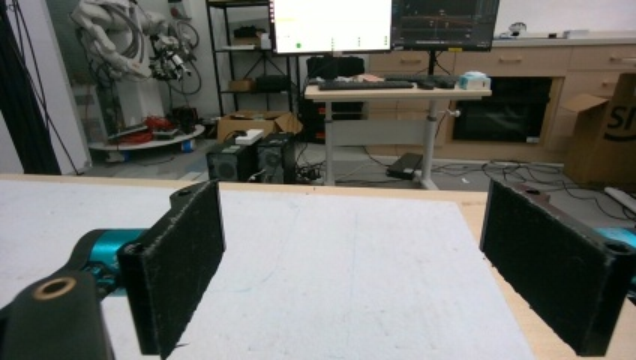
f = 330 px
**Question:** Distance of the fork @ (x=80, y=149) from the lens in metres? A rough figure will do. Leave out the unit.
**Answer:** Not found.

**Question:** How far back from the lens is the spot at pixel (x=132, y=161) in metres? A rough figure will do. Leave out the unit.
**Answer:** 2.7

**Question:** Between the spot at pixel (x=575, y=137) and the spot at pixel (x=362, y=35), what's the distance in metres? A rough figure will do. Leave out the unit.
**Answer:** 1.6

